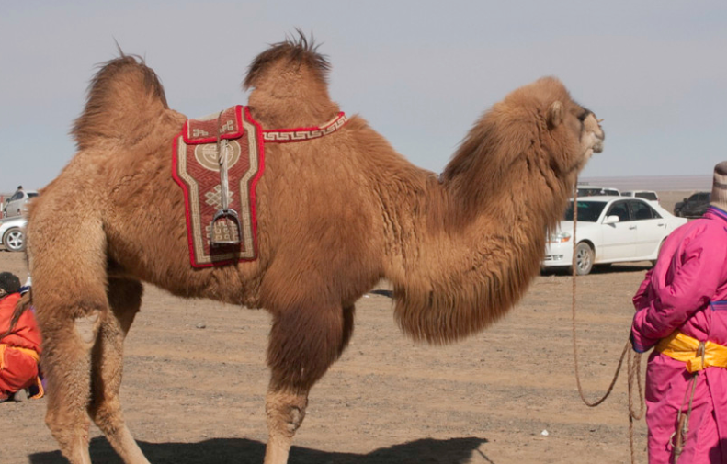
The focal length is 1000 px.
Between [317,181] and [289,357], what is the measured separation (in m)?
1.09

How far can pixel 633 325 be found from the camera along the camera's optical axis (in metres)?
5.31

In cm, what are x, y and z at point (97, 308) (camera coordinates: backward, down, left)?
(-629, 48, 168)

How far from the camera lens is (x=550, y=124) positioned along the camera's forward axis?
5.98 m

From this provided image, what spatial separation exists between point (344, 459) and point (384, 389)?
264 cm

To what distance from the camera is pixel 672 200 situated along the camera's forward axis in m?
79.2

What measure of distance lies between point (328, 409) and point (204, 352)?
12.8 feet

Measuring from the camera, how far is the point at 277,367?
5.96m

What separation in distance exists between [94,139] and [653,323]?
3.83 metres

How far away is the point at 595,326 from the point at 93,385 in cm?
899

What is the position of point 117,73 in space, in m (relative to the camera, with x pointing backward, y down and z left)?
(-6.99, -1.10, 1.72)

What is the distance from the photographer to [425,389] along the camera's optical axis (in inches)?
395

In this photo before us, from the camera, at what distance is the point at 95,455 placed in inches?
312

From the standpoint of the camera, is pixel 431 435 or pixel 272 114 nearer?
pixel 272 114

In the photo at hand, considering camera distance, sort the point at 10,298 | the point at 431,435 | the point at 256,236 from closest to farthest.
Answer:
1. the point at 256,236
2. the point at 431,435
3. the point at 10,298

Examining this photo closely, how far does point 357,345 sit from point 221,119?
684 centimetres

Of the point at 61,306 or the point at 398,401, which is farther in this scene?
the point at 398,401

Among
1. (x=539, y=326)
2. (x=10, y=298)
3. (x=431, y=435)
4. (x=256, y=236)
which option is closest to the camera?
(x=256, y=236)

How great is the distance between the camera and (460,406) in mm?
9211

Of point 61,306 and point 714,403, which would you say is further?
point 61,306

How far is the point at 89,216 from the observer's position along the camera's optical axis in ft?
20.7

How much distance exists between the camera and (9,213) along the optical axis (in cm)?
4282

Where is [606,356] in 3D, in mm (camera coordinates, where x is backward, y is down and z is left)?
(-11547, 1444, -2802)
